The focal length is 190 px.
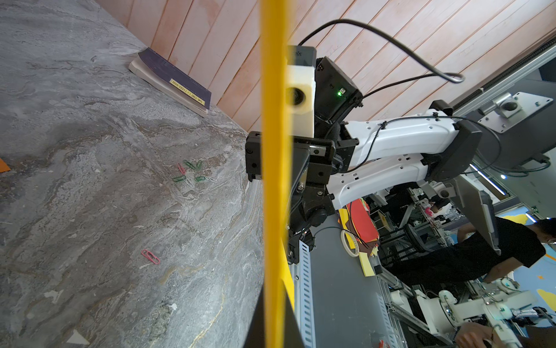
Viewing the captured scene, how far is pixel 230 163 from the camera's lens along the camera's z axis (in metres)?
0.495

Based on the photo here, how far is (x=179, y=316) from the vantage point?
0.852 feet

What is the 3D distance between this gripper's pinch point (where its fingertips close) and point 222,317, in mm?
259

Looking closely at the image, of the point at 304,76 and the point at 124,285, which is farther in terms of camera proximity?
the point at 124,285

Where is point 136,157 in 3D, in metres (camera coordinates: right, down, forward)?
(-0.235, -0.033, 0.335)

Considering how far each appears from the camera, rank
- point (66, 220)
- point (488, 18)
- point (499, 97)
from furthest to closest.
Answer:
point (499, 97)
point (488, 18)
point (66, 220)

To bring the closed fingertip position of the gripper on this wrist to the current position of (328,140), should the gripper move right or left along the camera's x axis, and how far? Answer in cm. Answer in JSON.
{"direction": "right", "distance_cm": 6.3}

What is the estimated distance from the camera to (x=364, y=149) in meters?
0.325

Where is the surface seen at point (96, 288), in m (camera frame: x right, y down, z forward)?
(-0.201, 0.118, 0.221)

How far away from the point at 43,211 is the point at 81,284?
9.2 centimetres

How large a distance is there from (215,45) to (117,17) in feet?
0.915

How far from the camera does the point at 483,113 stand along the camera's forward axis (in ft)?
1.891

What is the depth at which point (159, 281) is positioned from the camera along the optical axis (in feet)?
0.871

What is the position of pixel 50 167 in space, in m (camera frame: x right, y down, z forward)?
(-0.286, -0.013, 0.250)

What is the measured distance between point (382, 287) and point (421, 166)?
0.516 metres

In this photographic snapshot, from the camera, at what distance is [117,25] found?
1.573 feet

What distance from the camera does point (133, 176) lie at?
316mm

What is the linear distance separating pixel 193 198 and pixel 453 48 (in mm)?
758

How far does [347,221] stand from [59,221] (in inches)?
30.19

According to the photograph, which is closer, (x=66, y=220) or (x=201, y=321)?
(x=66, y=220)

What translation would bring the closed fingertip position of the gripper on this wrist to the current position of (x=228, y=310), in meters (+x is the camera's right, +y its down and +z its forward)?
(-0.070, 0.144, 0.211)

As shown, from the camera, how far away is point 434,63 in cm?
55.5

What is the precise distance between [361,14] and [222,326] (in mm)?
714

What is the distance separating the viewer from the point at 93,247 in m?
0.238

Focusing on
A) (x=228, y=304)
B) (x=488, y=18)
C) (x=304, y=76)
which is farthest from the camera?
(x=488, y=18)

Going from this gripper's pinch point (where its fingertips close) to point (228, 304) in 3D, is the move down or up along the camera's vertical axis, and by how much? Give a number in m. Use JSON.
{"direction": "down", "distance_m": 0.137}
